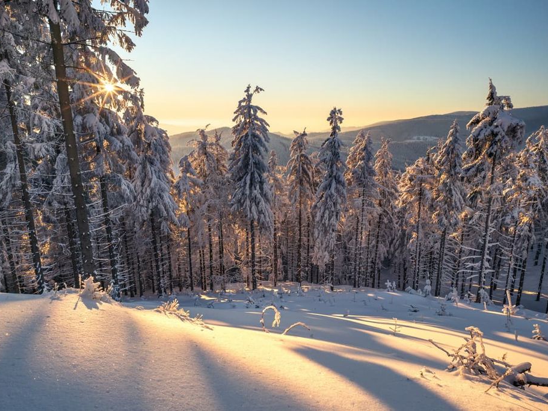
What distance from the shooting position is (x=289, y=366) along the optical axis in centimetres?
359

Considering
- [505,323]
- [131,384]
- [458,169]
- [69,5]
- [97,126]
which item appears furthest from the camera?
[458,169]

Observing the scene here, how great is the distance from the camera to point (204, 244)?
2723cm

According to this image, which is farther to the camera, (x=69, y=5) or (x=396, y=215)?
(x=396, y=215)

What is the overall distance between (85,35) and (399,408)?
11527 mm

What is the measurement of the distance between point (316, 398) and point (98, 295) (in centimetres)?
425

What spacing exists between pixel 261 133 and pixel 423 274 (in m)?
34.2

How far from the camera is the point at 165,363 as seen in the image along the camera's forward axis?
3241 millimetres

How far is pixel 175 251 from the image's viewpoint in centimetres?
3047

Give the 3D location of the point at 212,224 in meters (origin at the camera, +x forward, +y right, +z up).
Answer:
(26.55, -5.67, -1.77)

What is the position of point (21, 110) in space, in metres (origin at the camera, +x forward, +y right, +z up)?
(10.81, -9.52, 3.59)

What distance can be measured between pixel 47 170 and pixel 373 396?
17.7 m

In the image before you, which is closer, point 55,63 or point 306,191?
point 55,63

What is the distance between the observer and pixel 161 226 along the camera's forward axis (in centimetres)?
2254

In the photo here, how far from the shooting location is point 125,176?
21.0m

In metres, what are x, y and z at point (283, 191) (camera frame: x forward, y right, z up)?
(32.95, 1.09, 1.66)

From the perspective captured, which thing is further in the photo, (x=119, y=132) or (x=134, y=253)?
(x=134, y=253)

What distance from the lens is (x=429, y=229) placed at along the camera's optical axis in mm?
35491

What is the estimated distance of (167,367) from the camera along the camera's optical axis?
10.3 ft

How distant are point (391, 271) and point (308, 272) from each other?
64.1ft

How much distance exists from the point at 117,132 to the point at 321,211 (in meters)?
16.6

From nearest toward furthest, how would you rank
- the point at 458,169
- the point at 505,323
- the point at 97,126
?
the point at 505,323, the point at 97,126, the point at 458,169

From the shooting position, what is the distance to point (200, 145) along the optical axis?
23.9 metres
